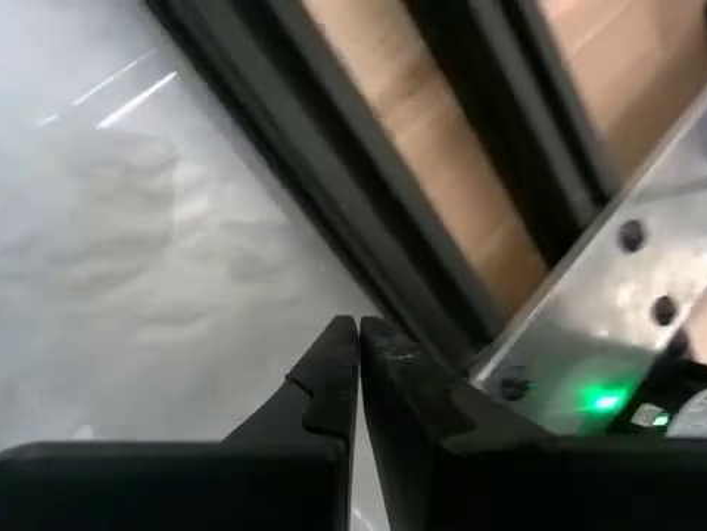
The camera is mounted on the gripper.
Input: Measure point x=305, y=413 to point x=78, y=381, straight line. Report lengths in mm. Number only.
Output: 64
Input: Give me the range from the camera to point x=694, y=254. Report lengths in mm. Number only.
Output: 158
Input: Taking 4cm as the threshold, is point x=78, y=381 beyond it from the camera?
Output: Yes
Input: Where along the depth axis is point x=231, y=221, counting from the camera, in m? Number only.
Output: 0.11
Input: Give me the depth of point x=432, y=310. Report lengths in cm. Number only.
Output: 12
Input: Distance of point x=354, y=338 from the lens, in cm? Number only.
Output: 10
